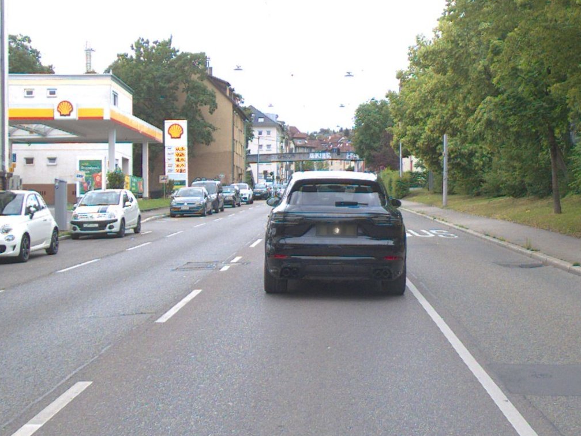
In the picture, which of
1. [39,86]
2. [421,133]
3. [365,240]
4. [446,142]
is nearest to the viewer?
[365,240]

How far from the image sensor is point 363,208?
469 inches

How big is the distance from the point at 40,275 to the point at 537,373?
1138 cm

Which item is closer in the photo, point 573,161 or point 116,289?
point 116,289

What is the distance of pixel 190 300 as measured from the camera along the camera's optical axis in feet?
40.8

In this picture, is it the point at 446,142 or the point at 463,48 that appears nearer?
the point at 463,48

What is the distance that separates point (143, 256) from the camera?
20.5 metres

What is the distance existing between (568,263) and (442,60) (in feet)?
87.1

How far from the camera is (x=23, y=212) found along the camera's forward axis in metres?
20.5

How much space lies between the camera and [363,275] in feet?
39.4

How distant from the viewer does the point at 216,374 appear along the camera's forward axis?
7563 millimetres

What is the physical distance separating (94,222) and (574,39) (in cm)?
1507

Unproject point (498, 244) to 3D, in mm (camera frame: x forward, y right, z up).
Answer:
(23476, 5295, -645)

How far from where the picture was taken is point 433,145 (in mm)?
56984

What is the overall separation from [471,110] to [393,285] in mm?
33145

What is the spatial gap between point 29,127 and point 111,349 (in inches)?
2206

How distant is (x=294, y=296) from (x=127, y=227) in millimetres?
18010

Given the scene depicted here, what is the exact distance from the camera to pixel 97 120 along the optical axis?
5673 cm

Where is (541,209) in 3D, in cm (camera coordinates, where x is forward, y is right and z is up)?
(3460, 946, 31)

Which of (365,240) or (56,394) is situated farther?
(365,240)

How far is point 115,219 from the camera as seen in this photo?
29.1 metres

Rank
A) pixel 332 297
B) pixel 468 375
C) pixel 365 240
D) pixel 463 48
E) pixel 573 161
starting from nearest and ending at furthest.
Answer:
pixel 468 375 → pixel 365 240 → pixel 332 297 → pixel 573 161 → pixel 463 48

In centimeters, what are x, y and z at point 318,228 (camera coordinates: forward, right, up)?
(1191, 36, -12)
